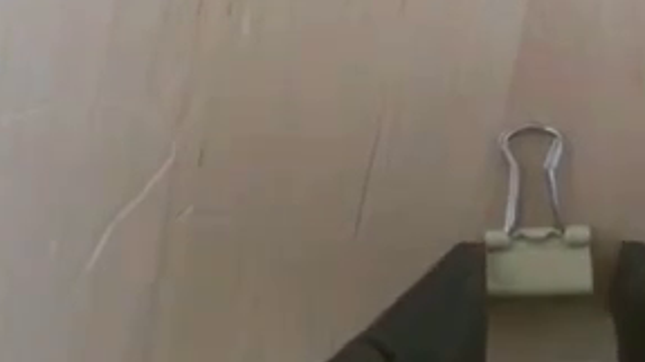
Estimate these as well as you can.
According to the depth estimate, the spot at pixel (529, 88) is 3.7 inches from the camera.
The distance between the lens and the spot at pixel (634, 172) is 3.6 inches.
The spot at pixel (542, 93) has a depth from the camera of 3.7 inches.
